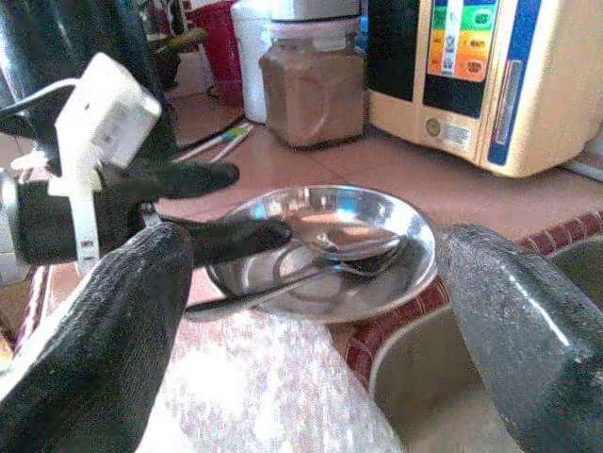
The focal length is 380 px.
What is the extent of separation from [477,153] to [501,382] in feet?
1.073

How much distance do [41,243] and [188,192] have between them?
0.278 feet

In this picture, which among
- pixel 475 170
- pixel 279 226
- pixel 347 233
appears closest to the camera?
pixel 279 226

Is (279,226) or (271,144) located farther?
(271,144)

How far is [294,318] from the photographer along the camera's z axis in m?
0.198

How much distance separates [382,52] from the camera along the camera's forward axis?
43.7cm

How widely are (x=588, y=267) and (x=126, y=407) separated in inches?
14.80

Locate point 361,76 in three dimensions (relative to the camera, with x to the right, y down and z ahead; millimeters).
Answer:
(75, -173, 454)

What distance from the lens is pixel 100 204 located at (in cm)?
19.7

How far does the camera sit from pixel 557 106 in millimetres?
314

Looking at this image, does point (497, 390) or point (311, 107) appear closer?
point (497, 390)

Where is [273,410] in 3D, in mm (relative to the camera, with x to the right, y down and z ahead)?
(-10, 77, 152)

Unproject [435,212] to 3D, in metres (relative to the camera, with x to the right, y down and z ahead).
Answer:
(0.122, -0.007, 0.337)

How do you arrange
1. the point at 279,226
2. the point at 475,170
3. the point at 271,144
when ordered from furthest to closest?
1. the point at 271,144
2. the point at 475,170
3. the point at 279,226

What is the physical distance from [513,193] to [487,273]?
325 millimetres

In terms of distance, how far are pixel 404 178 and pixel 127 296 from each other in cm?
36.5

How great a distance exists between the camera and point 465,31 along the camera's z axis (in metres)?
0.330

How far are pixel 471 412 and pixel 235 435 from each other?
0.899 ft

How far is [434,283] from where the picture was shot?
258 mm

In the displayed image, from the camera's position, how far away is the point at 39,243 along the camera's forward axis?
0.191 metres

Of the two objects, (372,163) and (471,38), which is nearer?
(471,38)

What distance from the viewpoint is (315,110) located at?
1.486 feet

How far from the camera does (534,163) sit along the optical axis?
334mm
